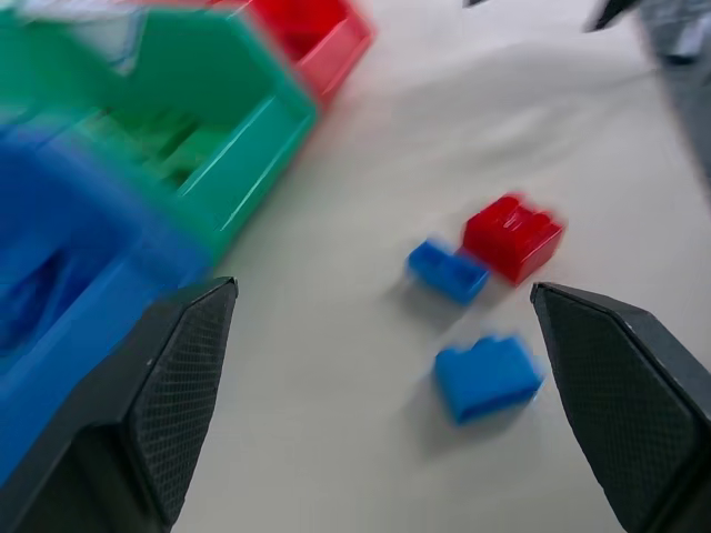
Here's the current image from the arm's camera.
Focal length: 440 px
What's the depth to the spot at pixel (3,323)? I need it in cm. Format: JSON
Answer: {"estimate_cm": 17.3}
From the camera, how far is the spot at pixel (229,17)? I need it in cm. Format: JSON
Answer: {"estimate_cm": 23.3}
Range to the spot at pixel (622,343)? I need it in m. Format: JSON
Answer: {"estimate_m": 0.070}
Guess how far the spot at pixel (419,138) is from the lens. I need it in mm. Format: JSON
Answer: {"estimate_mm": 290}
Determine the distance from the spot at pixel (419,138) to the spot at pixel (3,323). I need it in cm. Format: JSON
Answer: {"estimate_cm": 24.3}
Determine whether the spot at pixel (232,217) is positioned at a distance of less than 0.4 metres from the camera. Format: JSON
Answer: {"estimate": true}
